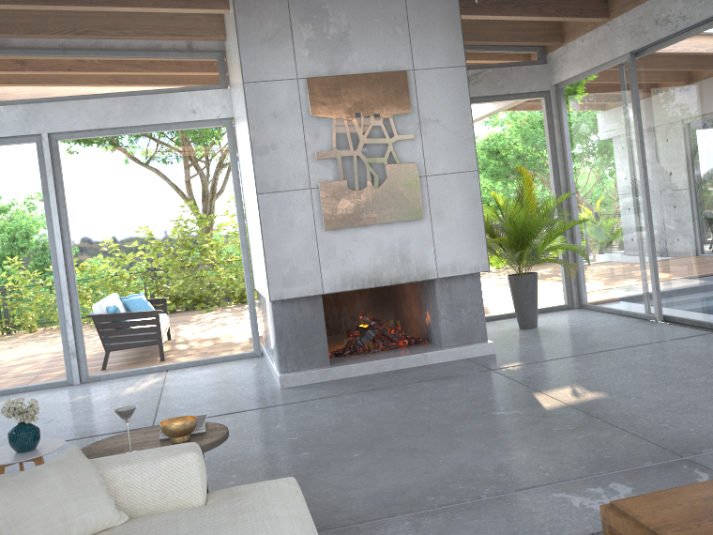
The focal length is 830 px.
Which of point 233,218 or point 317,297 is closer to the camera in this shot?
point 317,297

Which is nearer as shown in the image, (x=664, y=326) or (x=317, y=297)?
(x=317, y=297)

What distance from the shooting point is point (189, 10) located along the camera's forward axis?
764 cm

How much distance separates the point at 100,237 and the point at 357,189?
129 inches

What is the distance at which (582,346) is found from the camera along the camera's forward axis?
7510 millimetres

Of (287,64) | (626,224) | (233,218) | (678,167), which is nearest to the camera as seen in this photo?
(287,64)

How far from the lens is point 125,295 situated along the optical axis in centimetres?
919

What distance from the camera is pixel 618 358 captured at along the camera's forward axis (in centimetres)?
680

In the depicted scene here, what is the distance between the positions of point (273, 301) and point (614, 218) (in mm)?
3947

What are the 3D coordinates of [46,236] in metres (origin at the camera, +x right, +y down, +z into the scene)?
(-3.29, -0.34, 9.03)

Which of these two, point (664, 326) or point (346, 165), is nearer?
point (346, 165)

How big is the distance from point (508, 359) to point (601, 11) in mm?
3749

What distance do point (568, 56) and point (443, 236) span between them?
3249 millimetres

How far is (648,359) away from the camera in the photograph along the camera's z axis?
6576mm

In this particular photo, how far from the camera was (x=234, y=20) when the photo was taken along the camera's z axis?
729cm

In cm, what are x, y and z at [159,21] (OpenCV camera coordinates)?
(-203, -253, 860)

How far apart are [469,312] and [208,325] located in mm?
3130

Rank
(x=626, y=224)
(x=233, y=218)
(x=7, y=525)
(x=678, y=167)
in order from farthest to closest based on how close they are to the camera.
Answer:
(x=233, y=218) > (x=626, y=224) > (x=678, y=167) > (x=7, y=525)

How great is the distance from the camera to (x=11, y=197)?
8.95 meters

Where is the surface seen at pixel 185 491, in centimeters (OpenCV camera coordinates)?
(-70, 92, 350)

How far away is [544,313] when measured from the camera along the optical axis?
9.95 meters

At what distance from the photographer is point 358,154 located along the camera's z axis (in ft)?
24.2

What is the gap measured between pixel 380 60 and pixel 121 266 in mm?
3748
